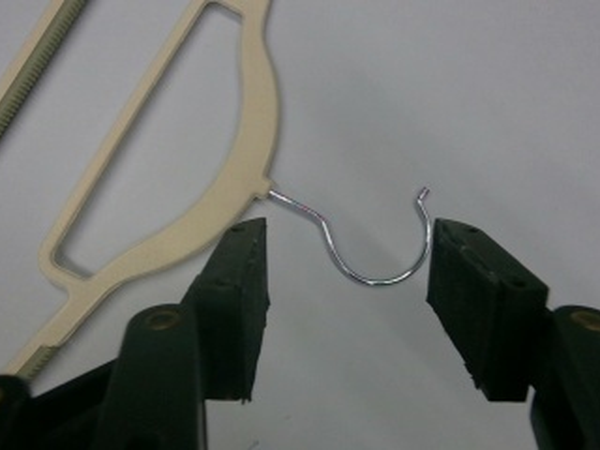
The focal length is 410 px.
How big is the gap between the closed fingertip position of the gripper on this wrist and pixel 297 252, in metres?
0.07

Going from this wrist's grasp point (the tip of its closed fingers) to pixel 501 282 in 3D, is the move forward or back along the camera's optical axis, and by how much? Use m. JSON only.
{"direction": "back", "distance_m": 0.040}

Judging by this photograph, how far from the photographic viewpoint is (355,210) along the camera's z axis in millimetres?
187

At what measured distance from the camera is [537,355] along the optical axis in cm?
7.0

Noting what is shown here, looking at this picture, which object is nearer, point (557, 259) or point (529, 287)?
point (529, 287)

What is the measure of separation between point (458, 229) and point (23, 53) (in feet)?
0.70

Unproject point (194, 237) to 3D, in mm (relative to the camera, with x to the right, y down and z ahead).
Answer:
(-47, 5, 185)

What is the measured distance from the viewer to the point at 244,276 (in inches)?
3.07

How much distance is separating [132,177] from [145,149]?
0.01 m

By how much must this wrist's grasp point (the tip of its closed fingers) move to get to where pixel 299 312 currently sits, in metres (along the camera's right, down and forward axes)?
(-0.013, 0.032, 0.070)

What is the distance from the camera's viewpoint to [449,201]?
0.19 m

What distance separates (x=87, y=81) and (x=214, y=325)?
17.0 centimetres

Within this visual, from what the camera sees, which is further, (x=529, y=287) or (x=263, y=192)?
(x=263, y=192)

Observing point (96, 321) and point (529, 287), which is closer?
point (529, 287)

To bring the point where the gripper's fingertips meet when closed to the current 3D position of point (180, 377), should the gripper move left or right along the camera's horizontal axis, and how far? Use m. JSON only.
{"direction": "left", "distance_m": 0.029}

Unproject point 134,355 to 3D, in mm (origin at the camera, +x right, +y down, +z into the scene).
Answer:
(-25, 19, 61)

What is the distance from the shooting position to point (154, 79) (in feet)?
0.64

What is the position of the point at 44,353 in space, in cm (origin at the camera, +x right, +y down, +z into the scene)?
(-11.2, 5.6, 18.1)

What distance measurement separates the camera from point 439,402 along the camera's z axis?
17.7 cm

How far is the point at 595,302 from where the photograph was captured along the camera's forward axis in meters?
0.18

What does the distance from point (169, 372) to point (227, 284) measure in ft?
0.07

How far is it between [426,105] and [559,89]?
0.07 metres

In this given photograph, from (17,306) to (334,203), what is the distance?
14.8 cm

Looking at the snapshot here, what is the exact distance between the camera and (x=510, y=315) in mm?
70

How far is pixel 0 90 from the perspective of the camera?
0.19 m
